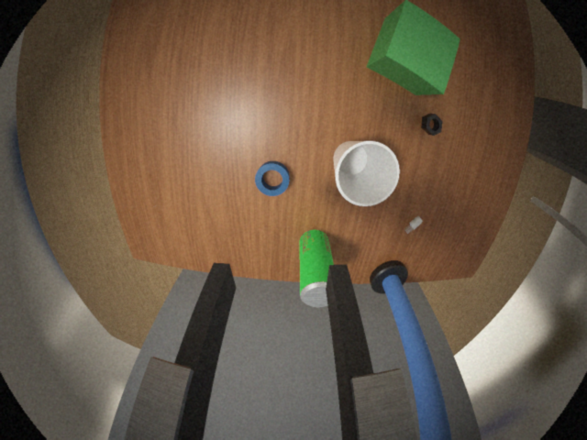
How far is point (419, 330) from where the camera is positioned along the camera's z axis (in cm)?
26.4

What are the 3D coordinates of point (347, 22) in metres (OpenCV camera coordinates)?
(0.078, -0.287, 0.192)

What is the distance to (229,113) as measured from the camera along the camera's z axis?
0.878 ft

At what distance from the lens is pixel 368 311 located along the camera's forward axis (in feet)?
2.088

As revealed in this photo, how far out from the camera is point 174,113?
0.262 metres

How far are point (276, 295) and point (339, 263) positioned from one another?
363 mm

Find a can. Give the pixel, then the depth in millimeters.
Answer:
(314, 268), 274 millimeters

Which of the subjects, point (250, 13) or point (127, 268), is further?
point (127, 268)

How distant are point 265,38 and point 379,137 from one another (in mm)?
228

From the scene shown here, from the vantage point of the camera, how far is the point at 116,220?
1470 millimetres

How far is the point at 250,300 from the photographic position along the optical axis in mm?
652

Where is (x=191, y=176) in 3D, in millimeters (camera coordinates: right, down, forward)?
(-175, -75, 317)

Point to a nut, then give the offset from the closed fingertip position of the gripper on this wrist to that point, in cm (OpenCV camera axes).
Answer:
(436, 126), offset (24.3, -18.9, 12.8)

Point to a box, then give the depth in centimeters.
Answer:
(415, 50), 15.3 centimeters

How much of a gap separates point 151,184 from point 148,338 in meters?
0.480

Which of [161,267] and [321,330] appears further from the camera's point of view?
[161,267]

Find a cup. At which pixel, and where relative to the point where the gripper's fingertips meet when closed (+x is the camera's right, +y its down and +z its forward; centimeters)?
(365, 171), offset (11.9, -11.1, 16.8)

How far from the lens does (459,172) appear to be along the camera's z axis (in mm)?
298

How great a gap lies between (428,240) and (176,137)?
525 mm

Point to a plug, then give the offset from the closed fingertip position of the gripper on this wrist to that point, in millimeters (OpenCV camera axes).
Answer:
(413,225), offset (235, -27, 216)

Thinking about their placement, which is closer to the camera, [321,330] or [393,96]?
[393,96]

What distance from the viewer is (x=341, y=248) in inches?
15.15
